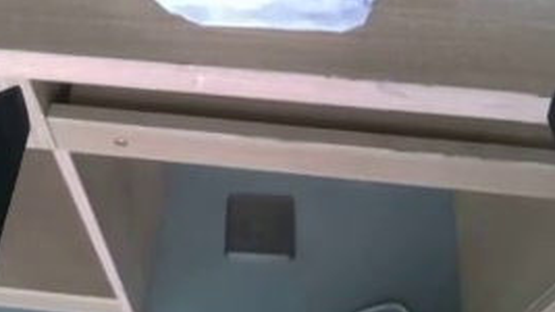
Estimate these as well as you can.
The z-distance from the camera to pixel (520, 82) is 0.439 meters.
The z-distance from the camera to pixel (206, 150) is 0.548 meters.
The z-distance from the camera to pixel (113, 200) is 0.791 meters.
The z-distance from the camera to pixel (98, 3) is 0.450 meters.
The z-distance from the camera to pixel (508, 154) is 0.511 meters.
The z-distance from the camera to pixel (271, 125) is 0.533 meters.
